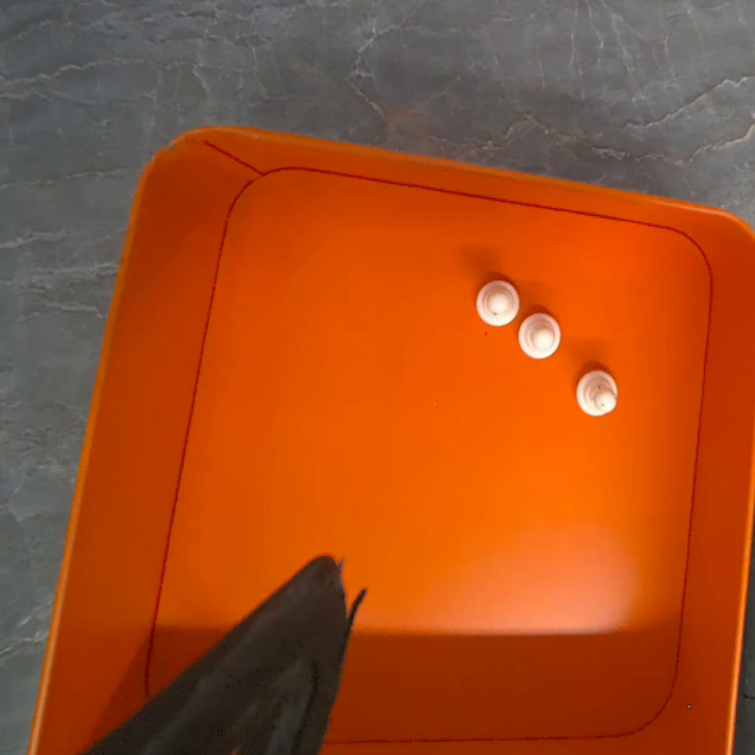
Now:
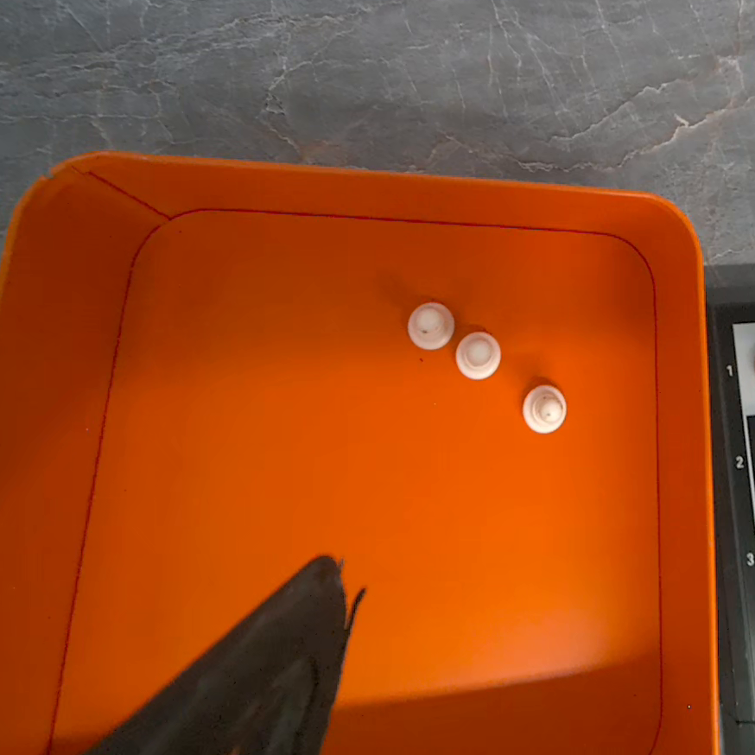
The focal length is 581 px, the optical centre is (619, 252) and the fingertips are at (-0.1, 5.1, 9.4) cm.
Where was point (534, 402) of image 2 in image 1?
[588, 386]
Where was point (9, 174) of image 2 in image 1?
[119, 116]
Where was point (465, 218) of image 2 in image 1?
[539, 203]
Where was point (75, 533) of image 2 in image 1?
[176, 455]
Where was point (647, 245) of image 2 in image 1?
[714, 254]
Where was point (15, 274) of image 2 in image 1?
[140, 231]
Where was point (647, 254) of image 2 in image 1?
[712, 261]
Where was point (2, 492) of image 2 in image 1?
[126, 426]
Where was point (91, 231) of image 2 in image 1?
[201, 191]
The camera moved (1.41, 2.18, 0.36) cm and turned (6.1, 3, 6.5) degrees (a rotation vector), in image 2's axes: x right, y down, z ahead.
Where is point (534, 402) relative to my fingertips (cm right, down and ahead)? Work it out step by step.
Same point in image 1: (588, 386)
Lens distortion: small
Without the rotation = (588, 386) rotated by (-6.1, -3, -6.5) degrees = (575, 458)
Disparity in y = 458 - 402 = 56 px
Pixels from centre = 458 - 252 = 206 px
Depth = (focal length * move down - pixels from centre * move ahead) / disparity = (581 * 2.18 - 206 * 0.36) / 56 = (1266.58 - 74.16) / 56 = 1192.42 / 56 = 21.3 cm
Right of the camera: about -3.1 cm
Down from the camera: about 5.2 cm
Offset = (right, down, depth) - fingertips = (-3.1, 5.2, 21.3) - (-0.1, 5.1, 9.4) = (-3.0, 0.1, 11.9) cm
Between the fingers? no
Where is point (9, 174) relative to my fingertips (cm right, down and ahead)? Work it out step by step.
Same point in image 1: (119, 116)
Lens distortion: small, but non-square pixels can throw off triangulation
Depth by eye: about 19.3 cm
Right of the camera: about -20.3 cm
Down from the camera: about -2.4 cm
Offset = (right, down, depth) - fingertips = (-20.3, -2.4, 19.3) - (-0.1, 5.1, 9.4) = (-20.2, -7.5, 9.9) cm
Between the fingers? no
